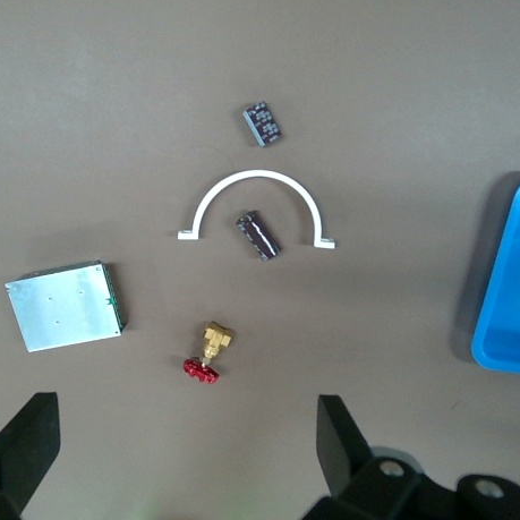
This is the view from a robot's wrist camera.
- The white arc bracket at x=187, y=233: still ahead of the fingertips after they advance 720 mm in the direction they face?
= nope
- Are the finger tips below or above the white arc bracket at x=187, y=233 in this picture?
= below
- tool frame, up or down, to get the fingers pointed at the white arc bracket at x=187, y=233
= up
